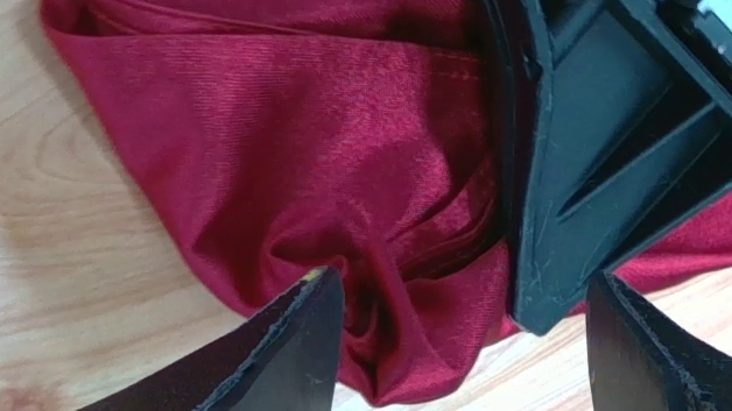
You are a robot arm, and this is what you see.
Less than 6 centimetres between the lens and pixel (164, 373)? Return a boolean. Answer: False
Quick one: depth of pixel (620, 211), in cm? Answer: 19.4
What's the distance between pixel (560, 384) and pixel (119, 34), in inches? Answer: 6.4
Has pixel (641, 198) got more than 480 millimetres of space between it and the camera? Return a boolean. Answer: False
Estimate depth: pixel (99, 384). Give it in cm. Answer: 18.3
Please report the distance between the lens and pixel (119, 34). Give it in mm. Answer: 169
